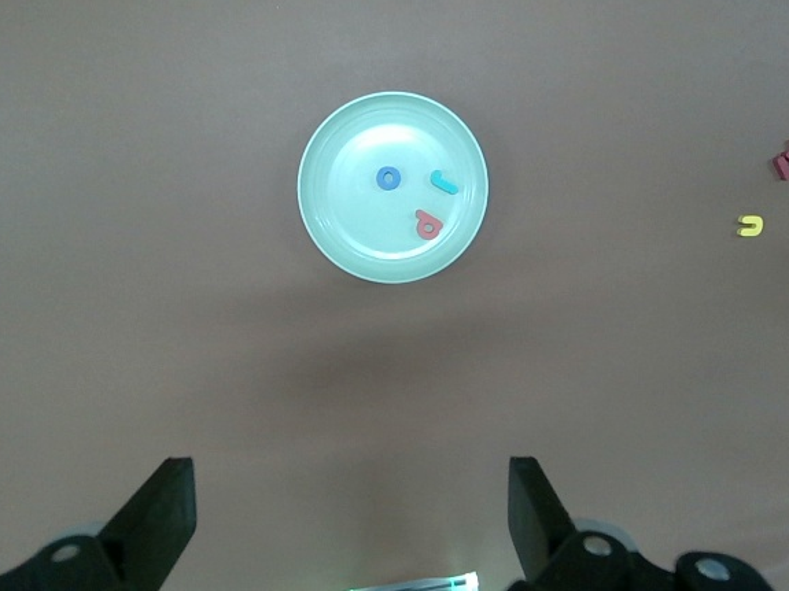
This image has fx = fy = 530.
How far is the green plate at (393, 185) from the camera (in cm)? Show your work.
Real span ≈ 19.7 cm
Opposite edges: (393, 92), (393, 283)
Span in the image = 283 − 92 = 191 px
Distance = focal length × real span ÷ span in the image = 530 × 19.7 ÷ 191 = 54.7 cm
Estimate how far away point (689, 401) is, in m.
0.639
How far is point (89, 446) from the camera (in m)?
0.627
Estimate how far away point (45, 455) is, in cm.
62.8
